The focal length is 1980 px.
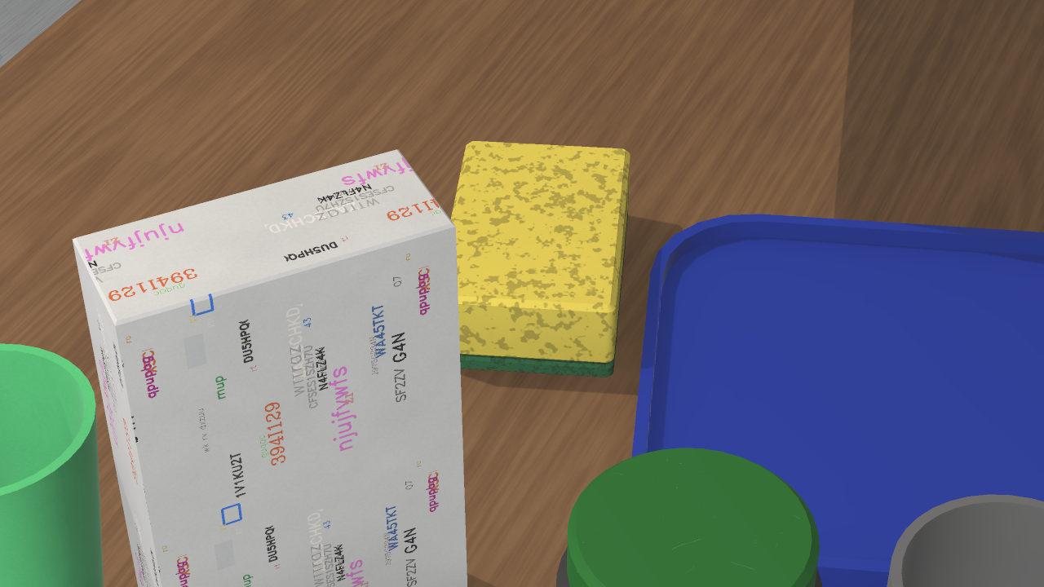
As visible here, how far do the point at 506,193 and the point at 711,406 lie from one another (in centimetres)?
11.6

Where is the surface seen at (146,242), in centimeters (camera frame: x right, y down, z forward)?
(-9.8, -1.3, 51.4)

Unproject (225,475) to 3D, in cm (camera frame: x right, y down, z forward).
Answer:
(-8.0, 4.9, 53.6)

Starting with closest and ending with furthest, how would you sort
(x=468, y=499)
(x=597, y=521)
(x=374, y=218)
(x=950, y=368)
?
1. (x=597, y=521)
2. (x=374, y=218)
3. (x=468, y=499)
4. (x=950, y=368)

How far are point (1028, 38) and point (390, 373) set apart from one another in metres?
0.458

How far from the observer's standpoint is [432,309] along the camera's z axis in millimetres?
534

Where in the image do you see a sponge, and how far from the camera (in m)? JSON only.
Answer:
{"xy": [540, 257], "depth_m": 0.716}

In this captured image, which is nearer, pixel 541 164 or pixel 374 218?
pixel 374 218

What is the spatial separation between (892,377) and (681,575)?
0.902ft

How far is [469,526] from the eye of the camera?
0.658 m

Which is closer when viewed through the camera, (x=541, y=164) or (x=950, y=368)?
(x=950, y=368)

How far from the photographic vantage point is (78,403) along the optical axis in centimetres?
58.2

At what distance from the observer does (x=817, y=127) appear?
2.743 ft

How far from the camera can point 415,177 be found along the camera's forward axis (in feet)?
1.758

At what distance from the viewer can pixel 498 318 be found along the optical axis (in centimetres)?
70.1

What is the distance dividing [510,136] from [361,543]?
0.964 feet

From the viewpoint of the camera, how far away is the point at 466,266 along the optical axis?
71.2 centimetres

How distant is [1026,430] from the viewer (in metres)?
0.688
